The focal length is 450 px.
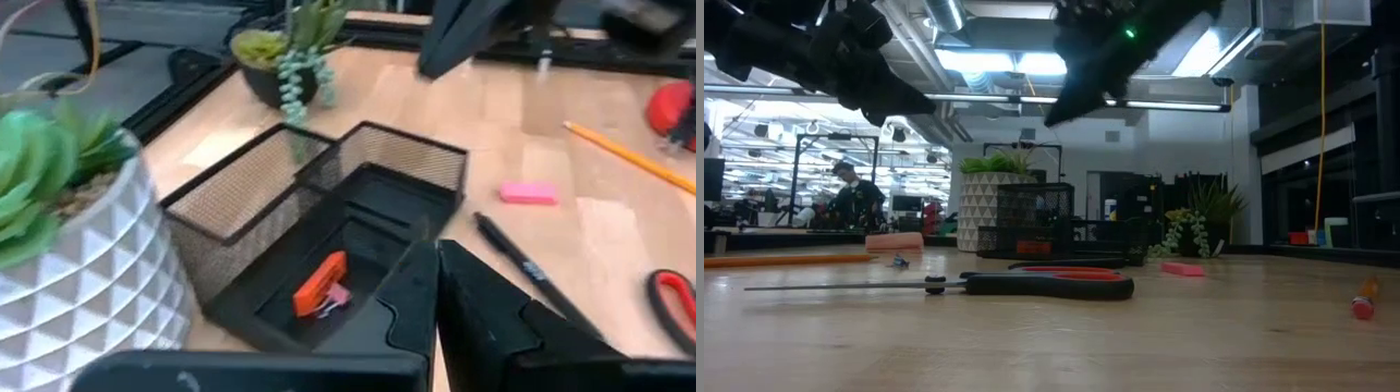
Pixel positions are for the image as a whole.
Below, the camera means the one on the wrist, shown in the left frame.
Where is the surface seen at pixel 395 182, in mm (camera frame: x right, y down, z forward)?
(44, -13, 413)

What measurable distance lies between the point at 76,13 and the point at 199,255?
112.23 inches

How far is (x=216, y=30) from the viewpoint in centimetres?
309.5

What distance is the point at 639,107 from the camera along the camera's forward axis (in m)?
0.51

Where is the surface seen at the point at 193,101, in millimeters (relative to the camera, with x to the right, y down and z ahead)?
(-184, -114, 551)

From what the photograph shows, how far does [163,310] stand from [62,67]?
293.1 centimetres

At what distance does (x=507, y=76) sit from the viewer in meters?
0.59

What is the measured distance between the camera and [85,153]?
230 mm

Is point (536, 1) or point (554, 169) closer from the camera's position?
point (536, 1)

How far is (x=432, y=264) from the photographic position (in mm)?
89

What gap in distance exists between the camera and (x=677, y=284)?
0.982 ft

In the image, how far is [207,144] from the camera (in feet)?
1.58

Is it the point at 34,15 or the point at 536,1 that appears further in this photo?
the point at 34,15

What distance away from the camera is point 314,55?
50.0cm

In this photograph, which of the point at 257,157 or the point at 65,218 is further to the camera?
the point at 257,157

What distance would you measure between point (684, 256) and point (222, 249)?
1.098 ft

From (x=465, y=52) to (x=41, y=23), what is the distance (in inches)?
154.57
